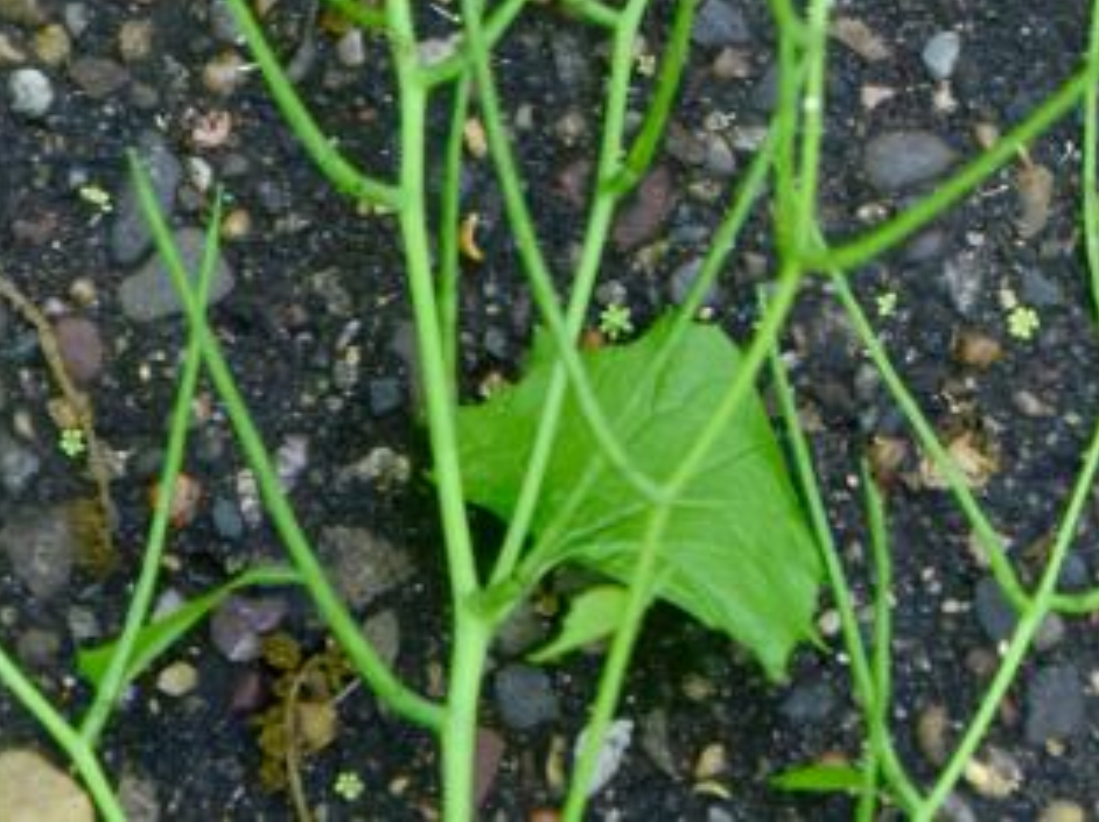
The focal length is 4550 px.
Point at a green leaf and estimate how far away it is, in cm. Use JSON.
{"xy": [659, 431], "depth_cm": 50.2}
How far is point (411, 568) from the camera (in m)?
0.516
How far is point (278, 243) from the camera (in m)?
0.521
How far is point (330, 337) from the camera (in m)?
0.519
